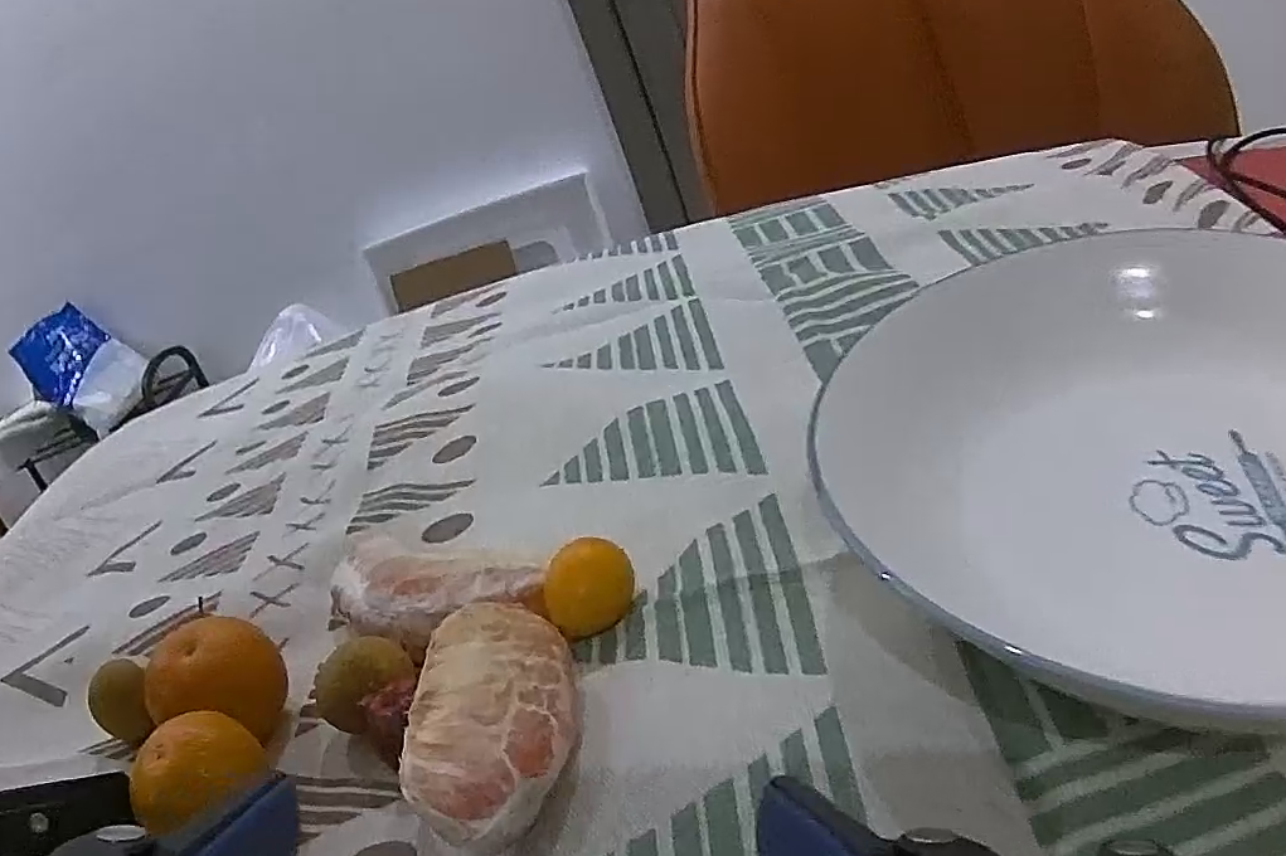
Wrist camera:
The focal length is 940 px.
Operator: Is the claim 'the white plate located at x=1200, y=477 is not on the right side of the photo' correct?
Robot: no
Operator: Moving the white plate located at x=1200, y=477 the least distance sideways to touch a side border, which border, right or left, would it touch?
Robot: right
